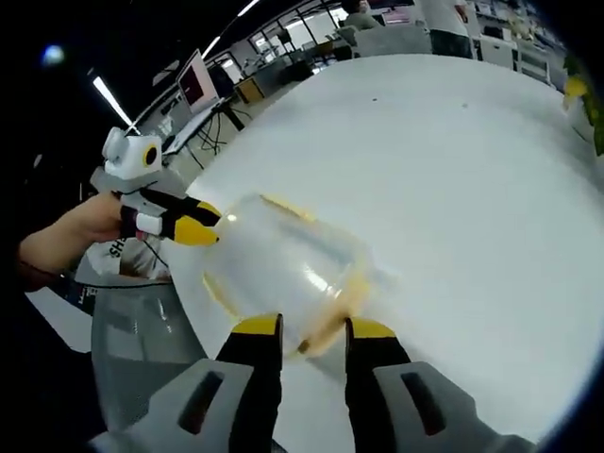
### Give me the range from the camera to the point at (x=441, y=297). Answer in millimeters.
149 mm

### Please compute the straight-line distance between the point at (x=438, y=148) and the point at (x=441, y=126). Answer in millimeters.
68 mm

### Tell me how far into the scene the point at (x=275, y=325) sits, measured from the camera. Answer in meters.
0.093 m

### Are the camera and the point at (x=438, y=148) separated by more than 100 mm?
Yep

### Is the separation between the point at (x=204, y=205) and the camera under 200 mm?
Nope

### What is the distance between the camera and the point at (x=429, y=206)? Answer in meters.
0.201 m

